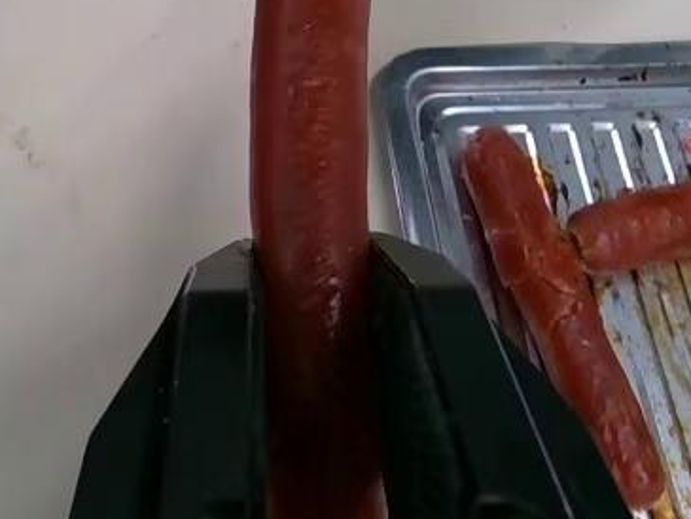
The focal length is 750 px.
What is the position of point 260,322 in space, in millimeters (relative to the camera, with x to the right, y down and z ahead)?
(-9, 6, 77)

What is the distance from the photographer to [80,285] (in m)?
0.171

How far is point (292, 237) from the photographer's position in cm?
8.9

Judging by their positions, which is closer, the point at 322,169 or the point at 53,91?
the point at 322,169

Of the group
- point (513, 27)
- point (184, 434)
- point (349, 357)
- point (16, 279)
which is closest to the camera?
point (184, 434)

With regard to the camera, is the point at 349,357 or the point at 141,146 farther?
the point at 141,146

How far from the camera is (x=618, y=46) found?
21.7 cm

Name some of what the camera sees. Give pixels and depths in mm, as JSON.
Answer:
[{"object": "reddish-brown sausage", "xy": [313, 218], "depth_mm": 89}]

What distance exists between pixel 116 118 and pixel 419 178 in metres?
0.080

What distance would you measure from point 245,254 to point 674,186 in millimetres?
144

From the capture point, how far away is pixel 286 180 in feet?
0.296

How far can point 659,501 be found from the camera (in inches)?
7.06

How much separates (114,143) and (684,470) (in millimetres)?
158

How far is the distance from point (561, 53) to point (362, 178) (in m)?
0.141

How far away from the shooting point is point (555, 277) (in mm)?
179

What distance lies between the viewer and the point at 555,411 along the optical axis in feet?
0.220

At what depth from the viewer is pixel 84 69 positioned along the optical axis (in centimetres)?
19.0

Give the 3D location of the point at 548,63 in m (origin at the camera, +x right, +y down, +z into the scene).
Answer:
(0.057, -0.055, 0.211)
